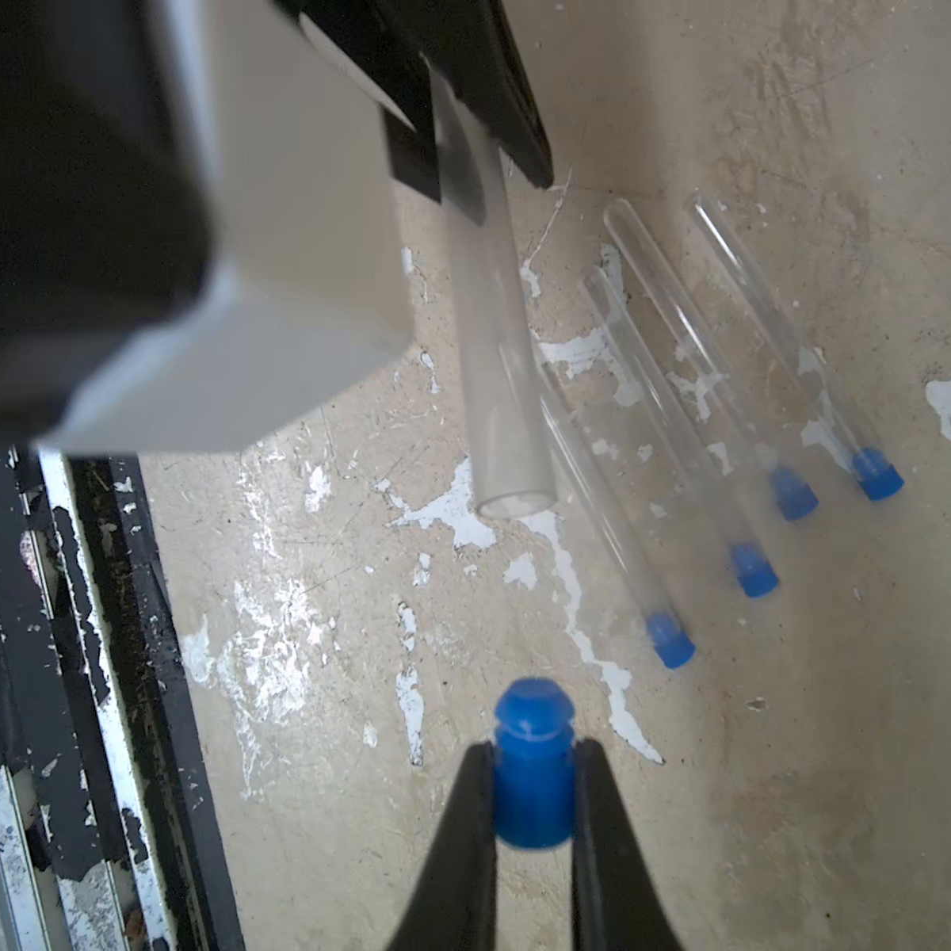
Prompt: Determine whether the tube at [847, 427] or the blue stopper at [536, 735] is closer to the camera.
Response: The nearer one is the blue stopper.

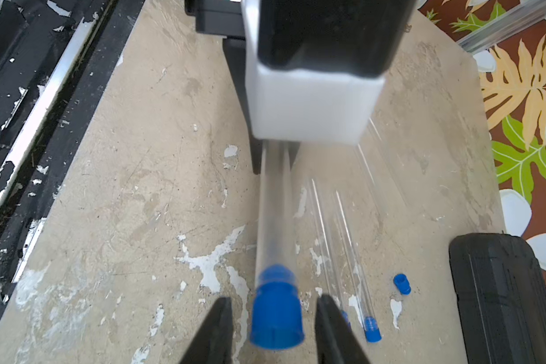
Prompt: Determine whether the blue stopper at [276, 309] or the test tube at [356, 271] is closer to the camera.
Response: The nearer one is the blue stopper.

